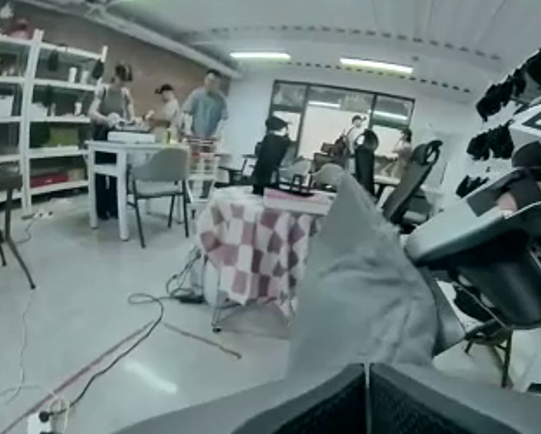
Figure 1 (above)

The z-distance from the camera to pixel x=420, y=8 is 235 centimeters.
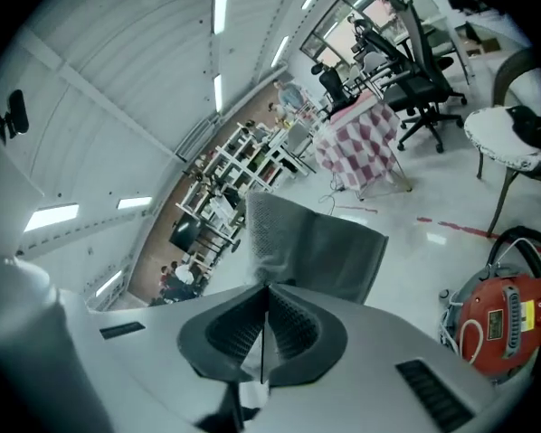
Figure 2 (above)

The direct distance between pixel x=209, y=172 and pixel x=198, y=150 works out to 81 centimeters.
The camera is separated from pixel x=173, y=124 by 229 centimeters.
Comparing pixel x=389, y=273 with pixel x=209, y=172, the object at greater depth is pixel x=209, y=172.
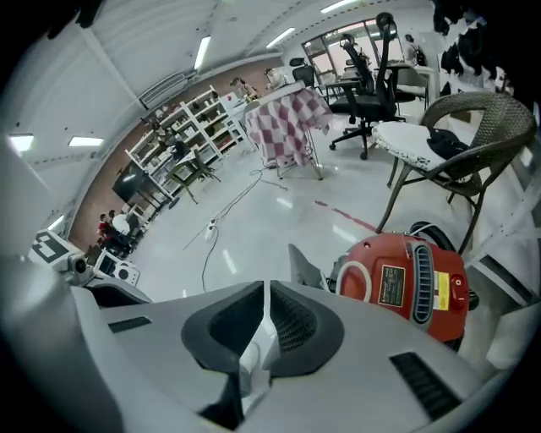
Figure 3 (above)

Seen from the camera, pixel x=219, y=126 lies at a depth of 319 centimeters.
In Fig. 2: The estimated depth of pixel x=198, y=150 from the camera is 356 centimeters.
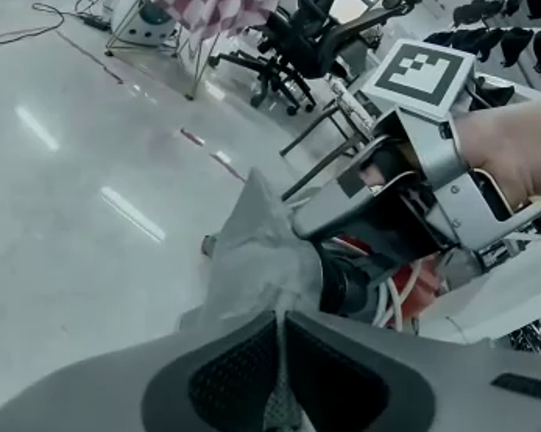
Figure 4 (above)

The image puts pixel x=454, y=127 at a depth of 12 centimeters.
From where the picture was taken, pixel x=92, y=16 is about 76 centimeters away.
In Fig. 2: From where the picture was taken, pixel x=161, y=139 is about 230 centimeters away.
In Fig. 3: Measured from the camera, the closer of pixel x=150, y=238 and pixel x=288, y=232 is pixel x=288, y=232.
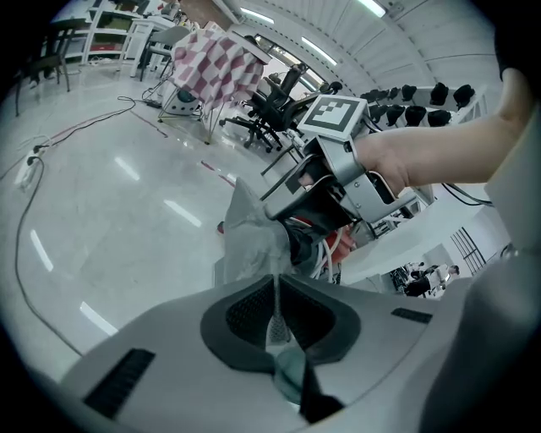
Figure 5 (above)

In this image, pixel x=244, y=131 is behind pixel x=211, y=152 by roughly 59 centimeters.
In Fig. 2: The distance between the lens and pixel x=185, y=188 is 362 centimeters.
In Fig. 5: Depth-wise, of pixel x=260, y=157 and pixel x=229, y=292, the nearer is pixel x=229, y=292.
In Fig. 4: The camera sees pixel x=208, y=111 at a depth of 95 centimeters.
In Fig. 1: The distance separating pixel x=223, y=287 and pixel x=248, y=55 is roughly 472 centimeters.
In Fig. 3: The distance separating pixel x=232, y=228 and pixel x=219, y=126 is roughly 370 centimeters.
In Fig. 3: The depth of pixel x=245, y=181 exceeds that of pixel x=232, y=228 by 46 centimeters.
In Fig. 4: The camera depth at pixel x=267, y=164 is 100 centimeters.
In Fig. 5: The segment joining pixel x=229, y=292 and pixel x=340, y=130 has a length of 17 centimeters.
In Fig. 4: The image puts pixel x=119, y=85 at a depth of 70 centimeters.
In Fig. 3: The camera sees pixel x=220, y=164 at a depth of 287 centimeters.
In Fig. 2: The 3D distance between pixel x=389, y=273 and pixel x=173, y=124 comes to 400 centimeters.
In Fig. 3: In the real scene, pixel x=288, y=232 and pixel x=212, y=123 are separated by 404 centimeters, point to point.
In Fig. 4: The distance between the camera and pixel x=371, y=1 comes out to 340 centimeters.
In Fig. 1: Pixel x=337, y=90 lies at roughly 457 centimeters from the camera.
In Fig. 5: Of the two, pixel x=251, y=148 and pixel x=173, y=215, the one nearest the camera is pixel x=173, y=215.
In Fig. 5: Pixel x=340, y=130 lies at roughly 11 centimeters from the camera.
